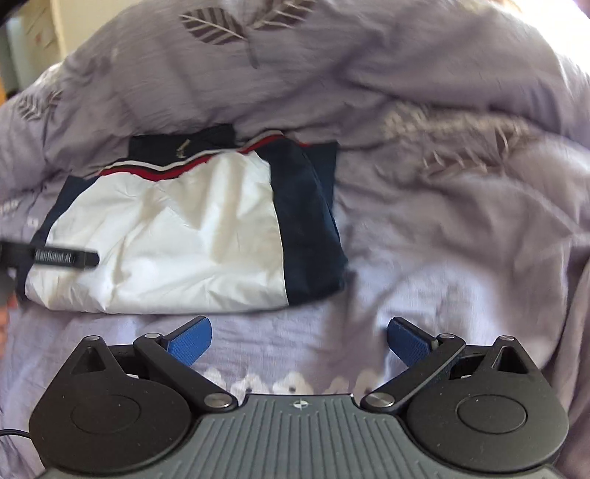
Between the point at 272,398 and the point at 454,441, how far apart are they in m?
0.042

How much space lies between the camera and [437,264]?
20.1 centimetres

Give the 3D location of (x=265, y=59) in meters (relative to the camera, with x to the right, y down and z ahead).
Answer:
(-0.046, -0.255, 0.301)

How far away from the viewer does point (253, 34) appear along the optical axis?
0.275 meters

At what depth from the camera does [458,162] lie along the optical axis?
0.845 feet

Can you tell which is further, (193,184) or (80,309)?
(193,184)

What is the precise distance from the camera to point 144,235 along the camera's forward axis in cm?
25.1

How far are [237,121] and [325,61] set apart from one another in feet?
0.520

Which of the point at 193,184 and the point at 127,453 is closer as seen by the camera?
the point at 127,453

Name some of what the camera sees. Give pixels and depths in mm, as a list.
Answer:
- flat lilac sheet (442,280): 179 mm
- rumpled lilac duvet (369,73): 311 mm
- jacket (177,235): 255 mm

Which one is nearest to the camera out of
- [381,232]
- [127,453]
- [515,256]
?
[127,453]

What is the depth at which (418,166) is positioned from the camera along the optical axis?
11.50 inches

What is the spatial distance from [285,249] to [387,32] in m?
0.301

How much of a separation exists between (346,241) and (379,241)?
0.031m

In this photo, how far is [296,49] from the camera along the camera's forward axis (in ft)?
0.951

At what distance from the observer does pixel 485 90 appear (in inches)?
9.72

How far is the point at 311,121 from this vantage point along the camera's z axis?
369 millimetres

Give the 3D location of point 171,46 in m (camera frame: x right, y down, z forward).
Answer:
(-0.190, -0.303, 0.293)
